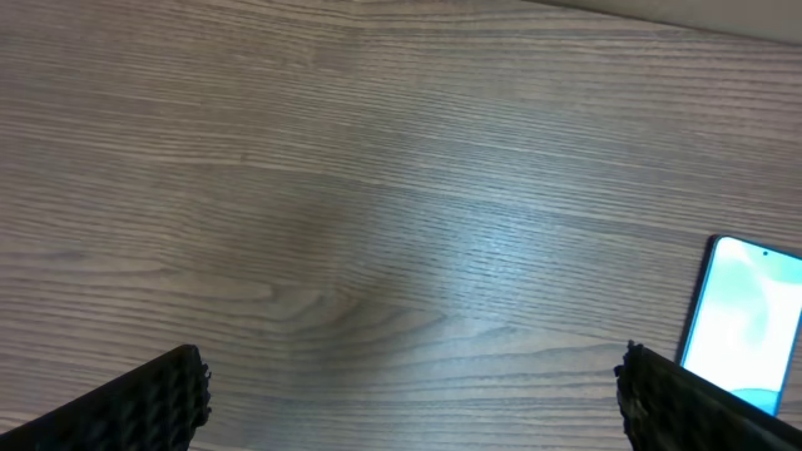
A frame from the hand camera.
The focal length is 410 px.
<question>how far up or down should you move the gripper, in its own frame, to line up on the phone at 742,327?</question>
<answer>You'd move 12.8 centimeters down.</answer>
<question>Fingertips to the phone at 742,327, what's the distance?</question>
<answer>33.0 centimeters from the fingertips.</answer>
